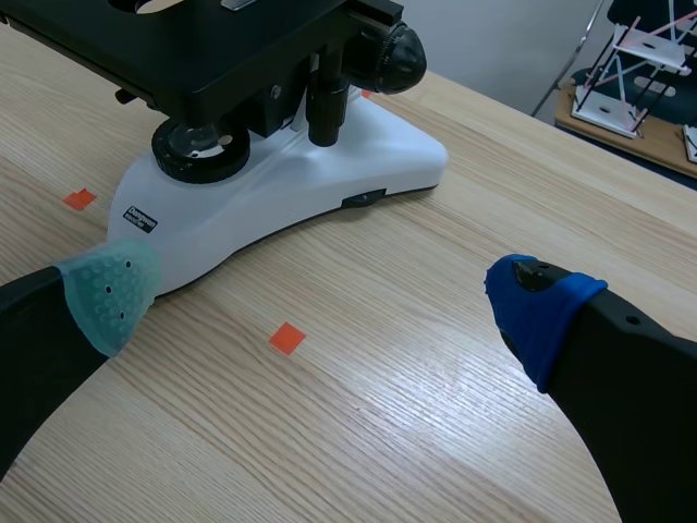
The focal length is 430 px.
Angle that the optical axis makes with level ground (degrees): 55 degrees
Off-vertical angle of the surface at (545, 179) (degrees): 90 degrees
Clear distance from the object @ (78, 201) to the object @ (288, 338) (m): 0.196 metres
